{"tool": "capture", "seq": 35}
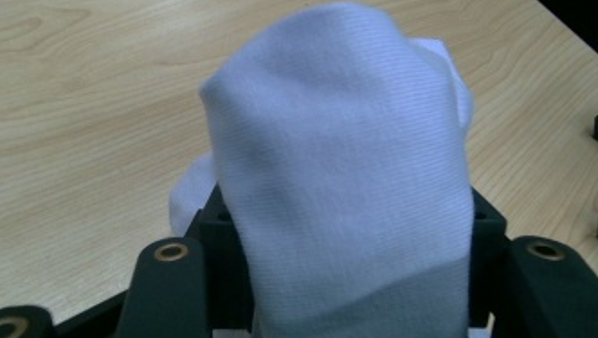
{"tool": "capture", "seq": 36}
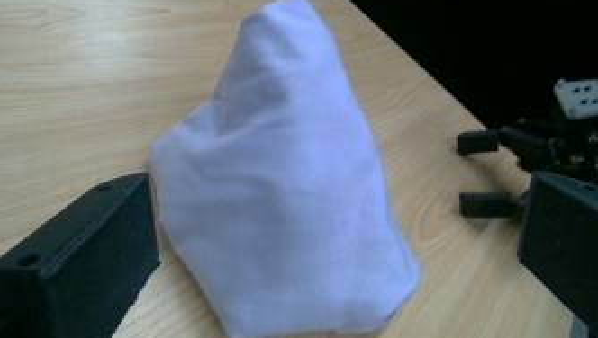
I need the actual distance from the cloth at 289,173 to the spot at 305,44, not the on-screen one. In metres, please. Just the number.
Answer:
0.060
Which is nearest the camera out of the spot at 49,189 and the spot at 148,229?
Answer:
spot at 148,229
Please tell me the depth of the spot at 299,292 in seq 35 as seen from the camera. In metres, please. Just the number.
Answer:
0.068
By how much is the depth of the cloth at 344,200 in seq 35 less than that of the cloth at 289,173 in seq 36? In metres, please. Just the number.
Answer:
0.097
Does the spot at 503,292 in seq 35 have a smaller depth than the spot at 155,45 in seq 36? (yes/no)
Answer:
yes
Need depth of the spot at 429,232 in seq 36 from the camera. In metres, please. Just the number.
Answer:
0.309
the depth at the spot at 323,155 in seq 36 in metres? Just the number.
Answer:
0.166
